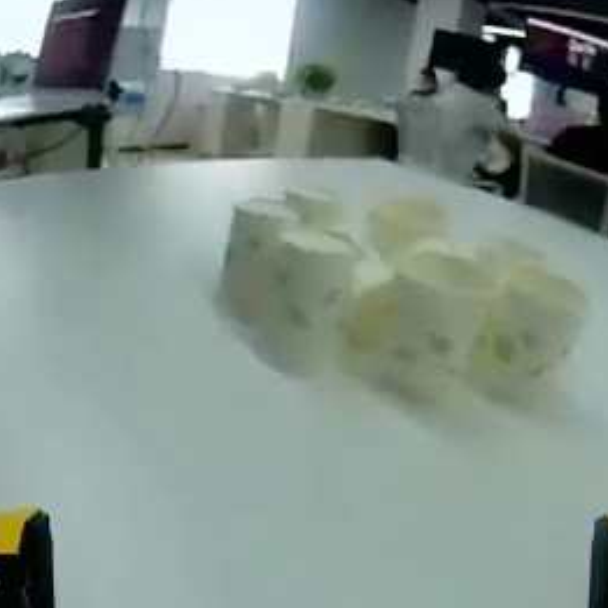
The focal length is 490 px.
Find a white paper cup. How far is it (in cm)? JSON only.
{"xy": [443, 292], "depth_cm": 28.1}
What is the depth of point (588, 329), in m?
0.459
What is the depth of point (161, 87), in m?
4.197
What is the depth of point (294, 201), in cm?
42.7
